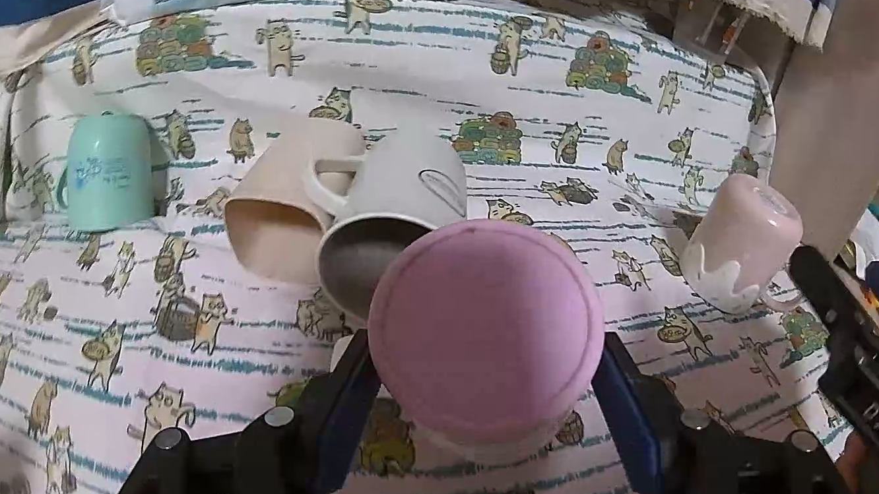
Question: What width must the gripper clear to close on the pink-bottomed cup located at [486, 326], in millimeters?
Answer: roughly 60 mm

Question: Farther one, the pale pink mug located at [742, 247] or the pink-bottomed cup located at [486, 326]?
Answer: I think the pale pink mug.

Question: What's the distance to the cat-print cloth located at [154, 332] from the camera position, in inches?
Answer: Approximately 7 in.

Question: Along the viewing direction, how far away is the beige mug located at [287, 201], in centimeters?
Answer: 20 cm or so.

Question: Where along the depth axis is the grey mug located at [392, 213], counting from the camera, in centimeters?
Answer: Depth: 18 cm.

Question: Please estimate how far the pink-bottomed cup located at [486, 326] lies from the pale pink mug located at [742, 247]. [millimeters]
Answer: 255 mm or so.

